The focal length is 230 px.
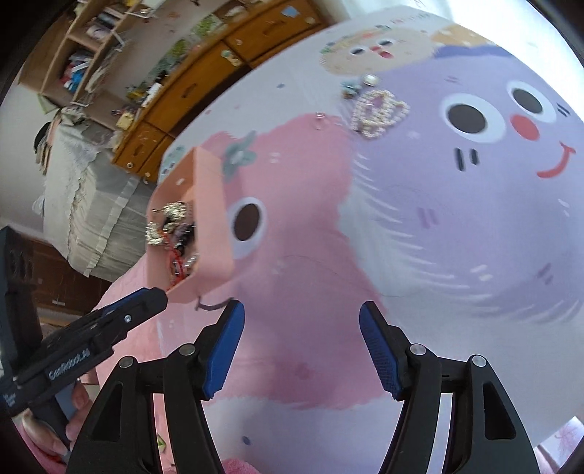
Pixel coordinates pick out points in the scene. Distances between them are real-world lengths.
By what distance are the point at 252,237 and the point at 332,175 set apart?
0.099 meters

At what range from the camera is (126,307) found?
115 millimetres

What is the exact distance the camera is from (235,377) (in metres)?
0.200

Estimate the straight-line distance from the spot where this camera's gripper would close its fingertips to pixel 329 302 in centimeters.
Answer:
4.6

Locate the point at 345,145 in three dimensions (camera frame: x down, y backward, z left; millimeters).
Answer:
(-100, -194, -41)

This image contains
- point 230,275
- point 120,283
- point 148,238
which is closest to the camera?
point 230,275

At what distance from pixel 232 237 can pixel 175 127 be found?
95.2 cm

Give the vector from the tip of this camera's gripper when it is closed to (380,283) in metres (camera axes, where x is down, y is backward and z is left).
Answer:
(-0.013, -0.025, -0.056)

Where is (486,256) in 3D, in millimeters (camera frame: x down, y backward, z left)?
(4, -118, -130)

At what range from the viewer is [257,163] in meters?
0.248

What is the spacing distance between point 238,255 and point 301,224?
7.8cm

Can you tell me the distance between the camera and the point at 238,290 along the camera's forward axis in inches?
8.62

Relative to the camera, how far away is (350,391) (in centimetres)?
14.5

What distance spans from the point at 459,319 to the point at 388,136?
163 millimetres

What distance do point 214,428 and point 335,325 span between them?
0.718ft

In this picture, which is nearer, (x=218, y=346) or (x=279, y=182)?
(x=218, y=346)

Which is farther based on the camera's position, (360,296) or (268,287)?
(268,287)

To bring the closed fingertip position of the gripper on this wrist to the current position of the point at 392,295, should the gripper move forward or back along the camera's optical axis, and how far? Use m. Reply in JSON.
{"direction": "forward", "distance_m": 0.019}

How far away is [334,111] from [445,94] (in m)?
0.125

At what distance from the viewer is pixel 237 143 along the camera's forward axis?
0.924 ft

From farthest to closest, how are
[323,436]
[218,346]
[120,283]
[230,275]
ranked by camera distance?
[120,283]
[230,275]
[323,436]
[218,346]

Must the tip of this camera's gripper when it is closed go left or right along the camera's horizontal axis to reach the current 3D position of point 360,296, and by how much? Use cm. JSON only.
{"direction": "right", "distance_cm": 4.2}

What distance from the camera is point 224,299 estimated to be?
227mm

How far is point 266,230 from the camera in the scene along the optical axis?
0.217 metres

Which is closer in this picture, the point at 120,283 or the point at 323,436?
the point at 323,436

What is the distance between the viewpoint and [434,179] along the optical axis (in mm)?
147

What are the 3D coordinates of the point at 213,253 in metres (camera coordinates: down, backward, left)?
(0.002, -0.208, 0.087)
